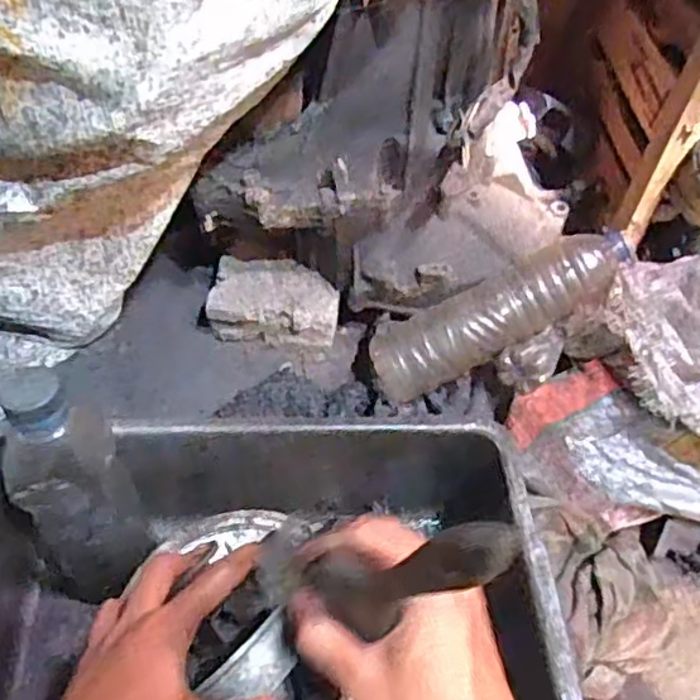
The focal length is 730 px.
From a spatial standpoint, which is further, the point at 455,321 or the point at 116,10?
the point at 455,321

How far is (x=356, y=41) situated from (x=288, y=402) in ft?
1.32

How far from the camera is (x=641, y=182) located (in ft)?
2.75

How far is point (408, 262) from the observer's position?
862 millimetres

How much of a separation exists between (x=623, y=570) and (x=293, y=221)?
0.50 meters

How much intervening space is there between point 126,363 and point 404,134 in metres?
0.44

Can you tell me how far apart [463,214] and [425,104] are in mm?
145

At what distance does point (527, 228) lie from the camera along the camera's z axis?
0.91 meters

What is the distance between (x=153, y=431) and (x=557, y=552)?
0.43 meters

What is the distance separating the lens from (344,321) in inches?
37.61

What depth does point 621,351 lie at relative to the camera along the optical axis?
0.83 metres

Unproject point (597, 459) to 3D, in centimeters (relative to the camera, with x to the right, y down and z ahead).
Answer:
(26.3, 11.6, 77.8)

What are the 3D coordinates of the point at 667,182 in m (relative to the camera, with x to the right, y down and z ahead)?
(0.349, -0.184, 0.801)

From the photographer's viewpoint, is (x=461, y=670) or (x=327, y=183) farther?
(x=327, y=183)

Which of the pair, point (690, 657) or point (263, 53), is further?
point (690, 657)

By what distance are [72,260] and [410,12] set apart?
439mm

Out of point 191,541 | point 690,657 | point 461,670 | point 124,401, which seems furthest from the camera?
point 124,401

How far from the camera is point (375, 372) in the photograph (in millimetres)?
868

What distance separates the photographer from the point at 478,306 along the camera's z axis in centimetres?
83.0

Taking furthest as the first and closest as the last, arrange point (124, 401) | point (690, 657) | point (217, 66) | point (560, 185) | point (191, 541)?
point (560, 185) > point (124, 401) > point (690, 657) > point (217, 66) > point (191, 541)

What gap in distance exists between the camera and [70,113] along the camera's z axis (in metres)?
0.57

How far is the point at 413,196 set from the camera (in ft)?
2.70

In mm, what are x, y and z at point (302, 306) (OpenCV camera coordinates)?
(-59, -55, 915)
